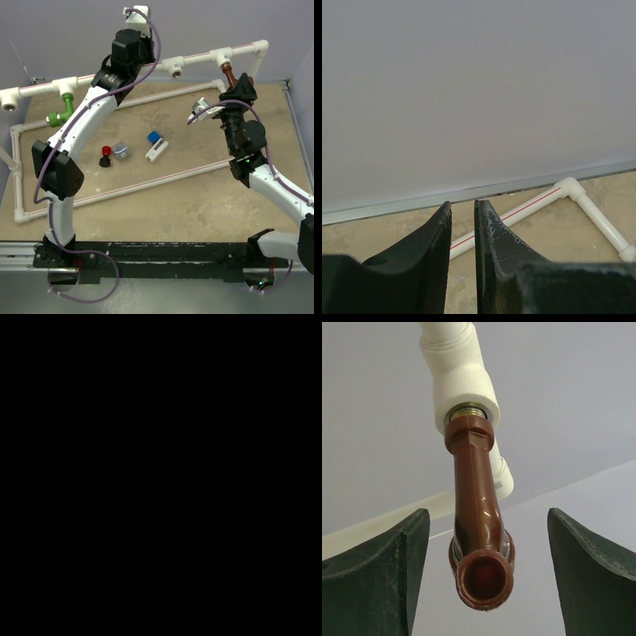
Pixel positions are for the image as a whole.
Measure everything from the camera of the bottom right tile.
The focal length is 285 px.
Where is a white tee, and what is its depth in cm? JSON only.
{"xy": [464, 382], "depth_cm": 15.1}
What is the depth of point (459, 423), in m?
0.15
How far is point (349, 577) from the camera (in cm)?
6.6
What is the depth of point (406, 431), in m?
0.51
